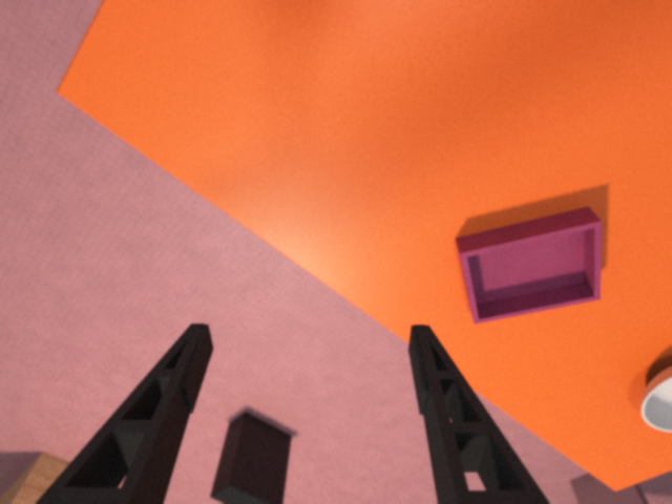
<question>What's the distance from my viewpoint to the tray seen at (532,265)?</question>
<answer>About 41.5 centimetres</answer>
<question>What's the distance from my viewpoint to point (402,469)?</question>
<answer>About 183.0 centimetres</answer>
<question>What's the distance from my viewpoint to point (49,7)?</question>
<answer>About 89.6 centimetres</answer>
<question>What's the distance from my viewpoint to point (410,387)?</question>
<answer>About 153.1 centimetres</answer>
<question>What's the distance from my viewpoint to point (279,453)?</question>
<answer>About 162.5 centimetres</answer>
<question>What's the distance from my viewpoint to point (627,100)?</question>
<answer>About 33.0 centimetres</answer>
